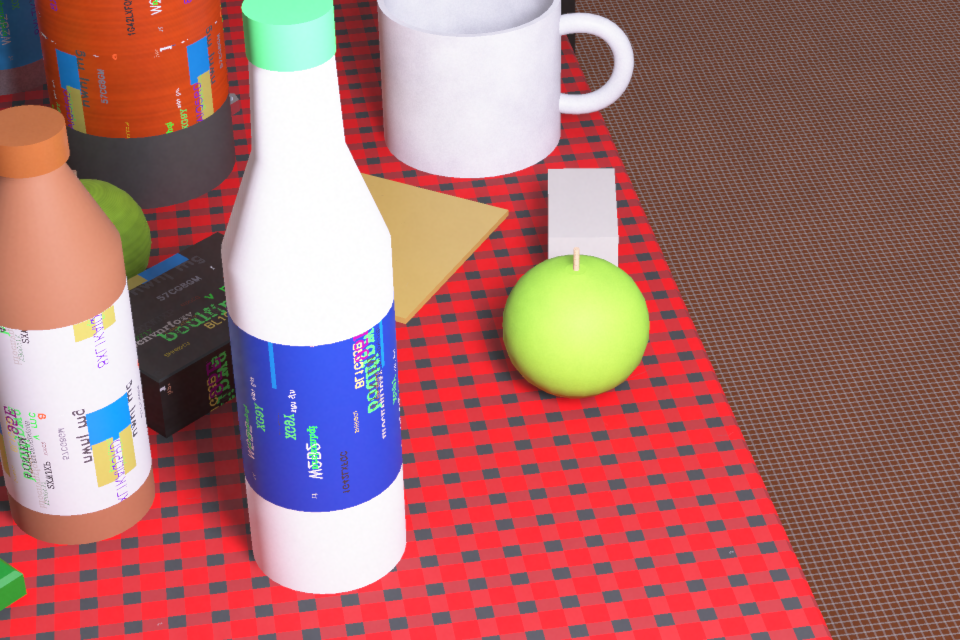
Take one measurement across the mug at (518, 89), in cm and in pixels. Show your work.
Real size ≈ 12.2 cm
Endpoints: (382, 89), (625, 89)
Apparent size = 625 - 382 = 243 px
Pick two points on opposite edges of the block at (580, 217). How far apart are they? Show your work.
Real size ≈ 3.1 cm
Endpoints: (548, 217), (616, 217)
Apparent size = 616 - 548 = 68 px
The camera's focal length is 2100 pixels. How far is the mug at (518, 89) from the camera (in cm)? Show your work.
Distance from the camera = focal length * real size / apparent size = 2100 * 12.2 / 243 = 105.4 cm
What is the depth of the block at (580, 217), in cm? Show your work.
Distance from the camera = focal length * real size / apparent size = 2100 * 3.1 / 68 = 95.7 cm
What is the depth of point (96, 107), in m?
1.001
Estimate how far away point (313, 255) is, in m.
0.716
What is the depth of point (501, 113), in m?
1.031
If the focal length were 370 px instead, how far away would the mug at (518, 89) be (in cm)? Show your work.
Distance from the camera = focal length * real size / apparent size = 370 * 12.2 / 243 = 18.6 cm
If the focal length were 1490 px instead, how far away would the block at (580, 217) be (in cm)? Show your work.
Distance from the camera = focal length * real size / apparent size = 1490 * 3.1 / 68 = 67.9 cm
